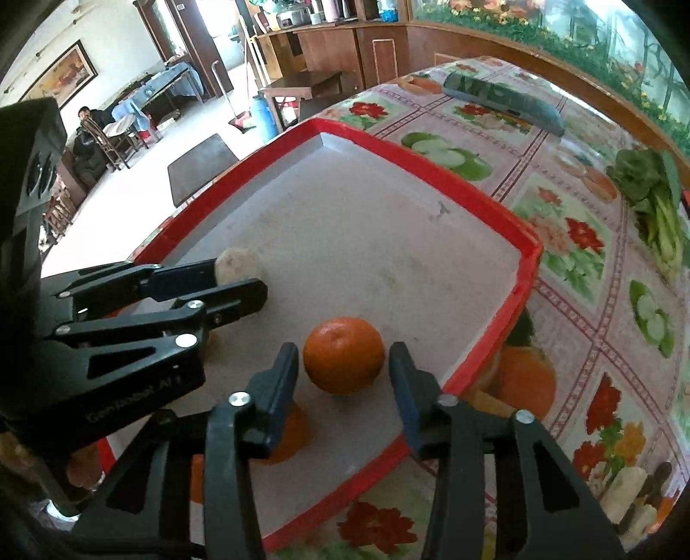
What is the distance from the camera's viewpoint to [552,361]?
4.38 inches

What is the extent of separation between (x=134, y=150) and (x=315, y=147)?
12.173 feet

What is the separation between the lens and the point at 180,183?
73.3 centimetres

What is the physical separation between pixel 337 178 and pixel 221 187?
8.8 cm

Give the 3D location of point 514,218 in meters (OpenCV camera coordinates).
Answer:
(0.096, -0.037, 0.123)

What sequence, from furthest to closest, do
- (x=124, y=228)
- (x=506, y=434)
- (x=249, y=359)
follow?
(x=124, y=228), (x=249, y=359), (x=506, y=434)

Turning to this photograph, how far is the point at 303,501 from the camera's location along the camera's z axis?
0.099 metres

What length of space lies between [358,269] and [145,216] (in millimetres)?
2020

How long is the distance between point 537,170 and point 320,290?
216 mm

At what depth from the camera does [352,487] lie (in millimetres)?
83

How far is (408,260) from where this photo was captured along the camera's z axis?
15.0cm

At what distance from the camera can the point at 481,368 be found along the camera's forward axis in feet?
0.304

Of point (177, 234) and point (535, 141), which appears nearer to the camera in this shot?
point (177, 234)

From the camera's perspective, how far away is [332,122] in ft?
0.597

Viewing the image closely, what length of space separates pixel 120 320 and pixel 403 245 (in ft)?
0.491

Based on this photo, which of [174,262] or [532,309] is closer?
[532,309]

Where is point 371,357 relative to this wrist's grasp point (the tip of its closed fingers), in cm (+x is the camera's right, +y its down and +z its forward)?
(1.0, -0.8, -2.7)

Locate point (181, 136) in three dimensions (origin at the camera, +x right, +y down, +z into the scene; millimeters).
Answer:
(-1672, -1533, 2074)

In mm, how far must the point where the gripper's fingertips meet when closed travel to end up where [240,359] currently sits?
59

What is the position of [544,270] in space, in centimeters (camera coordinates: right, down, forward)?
(13.1, -0.9, 13.6)

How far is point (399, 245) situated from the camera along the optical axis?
0.155 metres

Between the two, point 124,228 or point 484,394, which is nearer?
point 484,394

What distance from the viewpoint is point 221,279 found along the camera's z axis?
140 mm

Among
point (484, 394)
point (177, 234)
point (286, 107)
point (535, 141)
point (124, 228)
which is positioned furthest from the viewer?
point (124, 228)

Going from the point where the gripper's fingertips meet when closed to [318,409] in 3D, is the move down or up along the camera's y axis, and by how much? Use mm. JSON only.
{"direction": "down", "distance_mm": 26}

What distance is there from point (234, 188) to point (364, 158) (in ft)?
0.334

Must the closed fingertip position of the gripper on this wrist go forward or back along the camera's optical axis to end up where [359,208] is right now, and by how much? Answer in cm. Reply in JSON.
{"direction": "forward", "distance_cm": 4.3}
